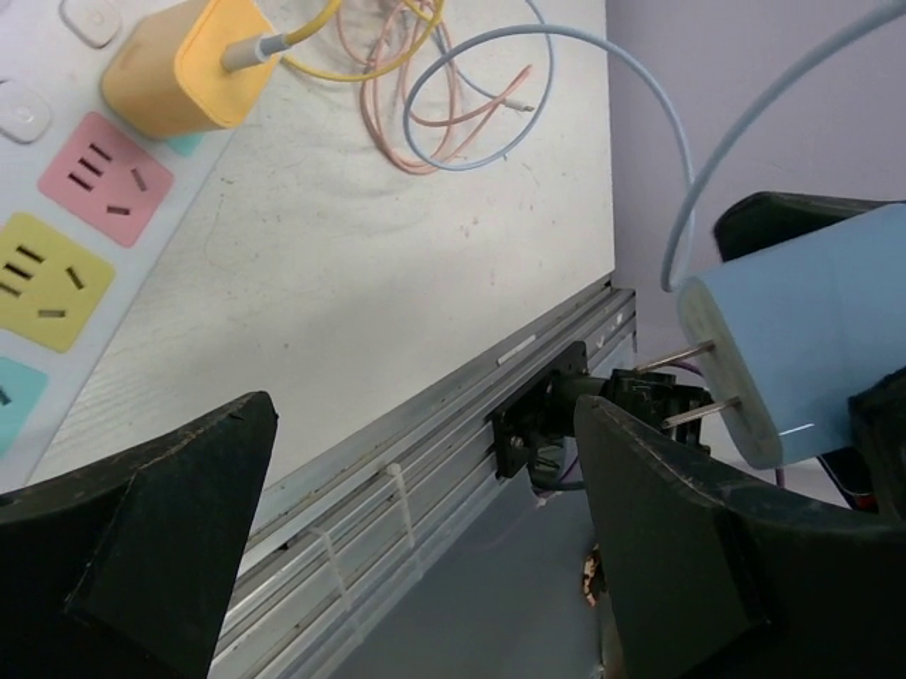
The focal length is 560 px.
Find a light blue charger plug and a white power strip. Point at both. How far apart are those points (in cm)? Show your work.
Light blue charger plug: at (803, 317), depth ~ 10.2 cm
White power strip: at (95, 197), depth ~ 18.6 cm
Gap across the image ~ 18.9 cm
Depth gap = 18.6 - 10.2 = 8.4 cm
Straight-line distance = sqrt(gap across the image**2 + depth gap**2) = sqrt(18.9**2 + 8.4**2) = 20.7 cm
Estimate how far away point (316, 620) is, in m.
0.332
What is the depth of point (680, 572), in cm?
8.5
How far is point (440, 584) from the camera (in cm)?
44.6
